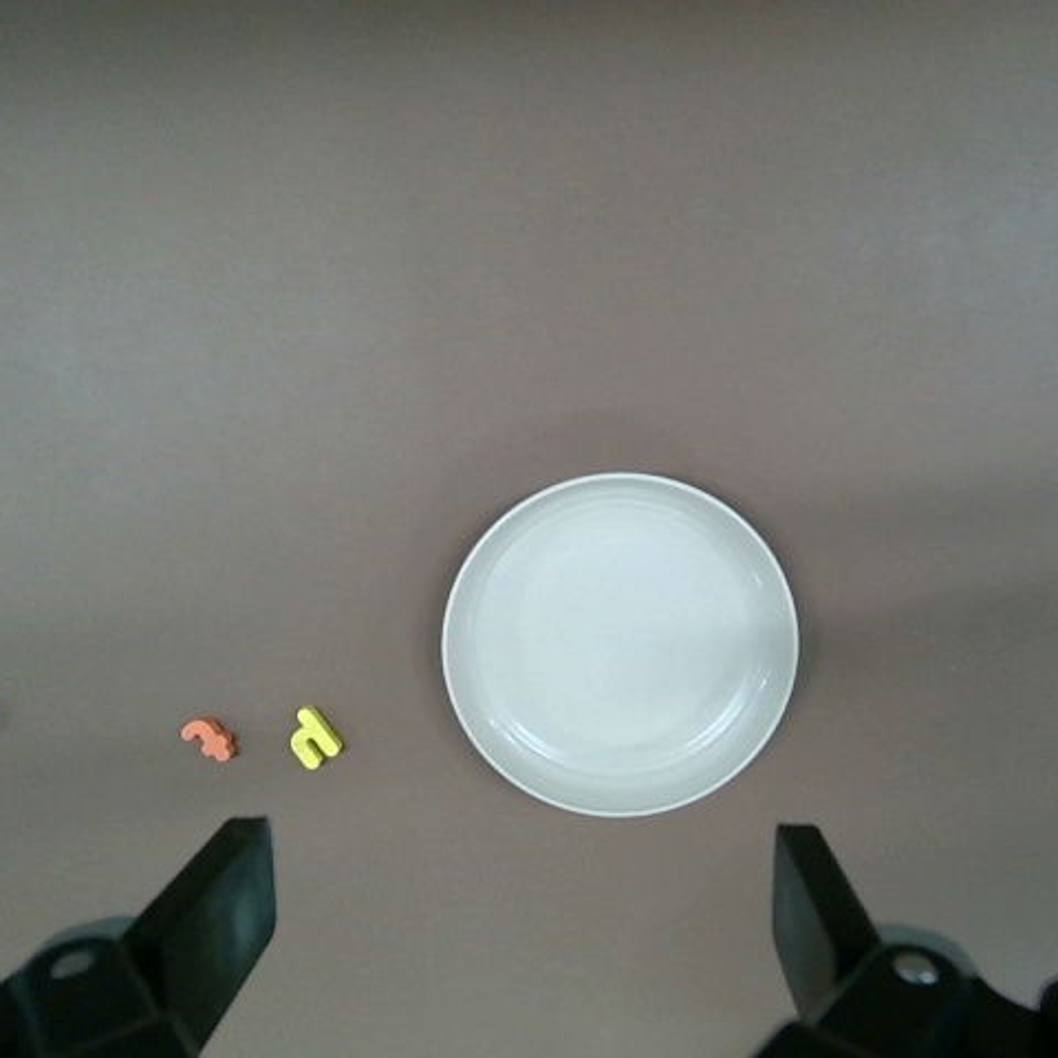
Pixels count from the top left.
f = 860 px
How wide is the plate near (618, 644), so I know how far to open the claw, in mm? approx. 197 millimetres
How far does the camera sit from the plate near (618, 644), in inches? approx. 19.4 inches
